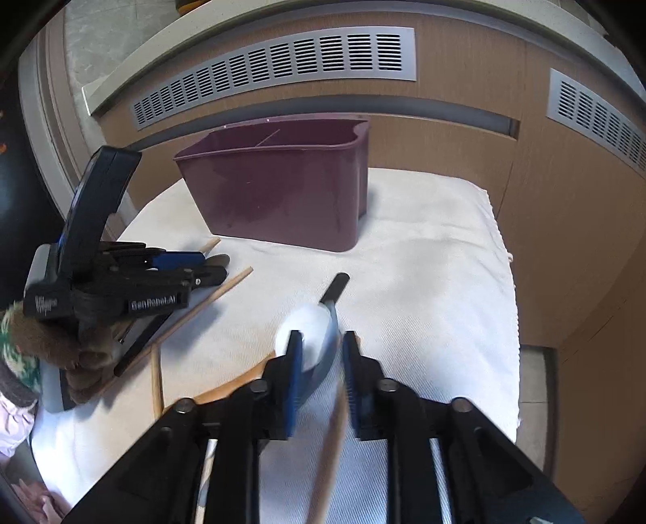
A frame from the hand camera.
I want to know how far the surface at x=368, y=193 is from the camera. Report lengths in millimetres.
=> 288 millimetres, roughly.
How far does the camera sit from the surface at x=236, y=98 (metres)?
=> The depth is 0.310 metres.
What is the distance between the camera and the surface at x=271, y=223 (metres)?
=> 0.224 metres or so.
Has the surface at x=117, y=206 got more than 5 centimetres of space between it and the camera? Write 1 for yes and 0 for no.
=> 1
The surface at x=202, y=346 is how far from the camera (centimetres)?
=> Close to 17.2 centimetres.
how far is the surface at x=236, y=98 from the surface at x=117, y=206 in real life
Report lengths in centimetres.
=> roughly 32.4 centimetres
